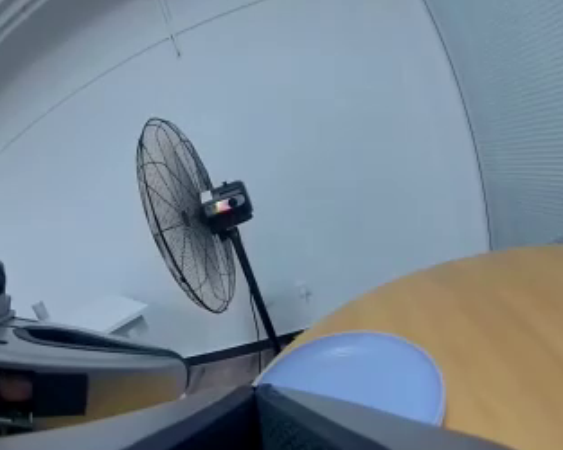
Looking at this photo, what's the depth of the spot at [455, 310], in m? -> 0.5
If I'm looking through this camera, how far away is the spot at [74, 153], in m? -> 1.6
For this image, is the spot at [114, 306] less than 0.5 meters away from the camera? -> Nope.
Is the spot at [322, 13] further away from the camera than the spot at [54, 218]? -> Nope.
Report the depth value at the spot at [452, 249]. (Unit: m) -> 1.4
Please compute the straight-line distance between the spot at [455, 310] and the spot at [452, 249]. (Unit: m) -> 1.2
If I'm looking through this camera, how far away is the spot at [58, 112], in m? -> 1.5
